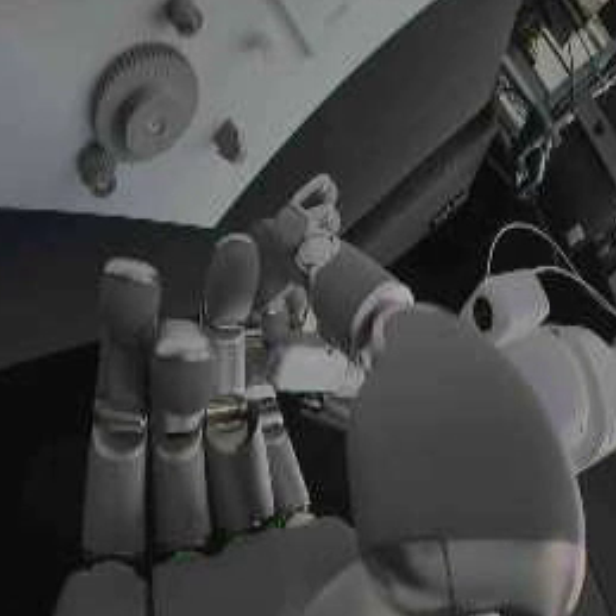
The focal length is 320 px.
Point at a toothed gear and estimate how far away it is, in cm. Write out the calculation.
Location: (146, 98)
Edges: (145, 44), (145, 158)
Apparent size = 158 − 44 = 114 px
Actual size ≈ 5.0 cm
Depth = focal length × actual size / apparent size = 320 × 5.0 / 114 = 14.0 cm
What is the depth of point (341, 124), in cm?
32.3
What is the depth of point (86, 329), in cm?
30.4
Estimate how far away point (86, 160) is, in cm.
14.0
